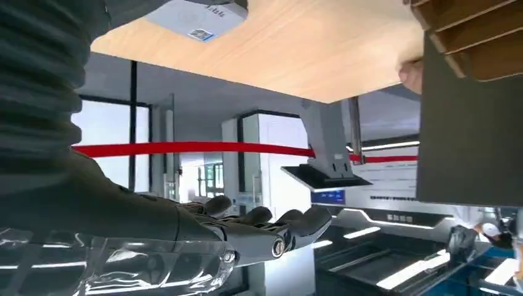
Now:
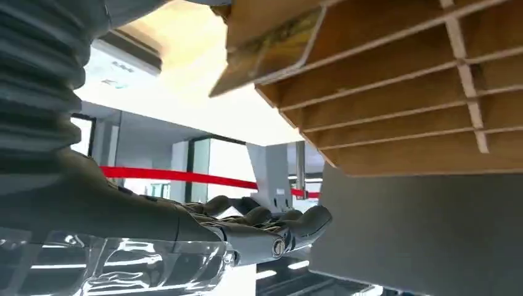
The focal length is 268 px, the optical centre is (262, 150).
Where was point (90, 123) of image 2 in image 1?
[147, 109]
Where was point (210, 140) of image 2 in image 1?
[257, 115]
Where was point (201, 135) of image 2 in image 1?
[249, 112]
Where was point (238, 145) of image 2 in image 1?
[288, 118]
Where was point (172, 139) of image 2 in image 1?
[222, 118]
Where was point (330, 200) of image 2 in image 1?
[435, 129]
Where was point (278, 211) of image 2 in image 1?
[337, 176]
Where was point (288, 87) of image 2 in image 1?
out of view
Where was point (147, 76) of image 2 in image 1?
[236, 18]
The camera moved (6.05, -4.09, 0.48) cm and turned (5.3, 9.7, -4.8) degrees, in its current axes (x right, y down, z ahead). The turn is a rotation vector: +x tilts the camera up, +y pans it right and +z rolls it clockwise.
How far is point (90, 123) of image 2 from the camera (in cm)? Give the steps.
In image 1: (147, 109)
Lens distortion: small
Corrected for the turn = (147, 109) rotated by (-5.3, -9.7, 4.8) degrees = (94, 119)
Parallax in x = 94 - 90 = 4 px, too small to triangulate
Depth ≈ 300.6 cm
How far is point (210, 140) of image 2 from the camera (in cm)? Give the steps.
In image 1: (257, 115)
Lens distortion: small
Corrected for the turn = (257, 115) rotated by (-5.3, -9.7, 4.8) degrees = (213, 137)
Parallax in x = 213 - 210 = 3 px, too small to triangulate
Depth ≈ 368.7 cm
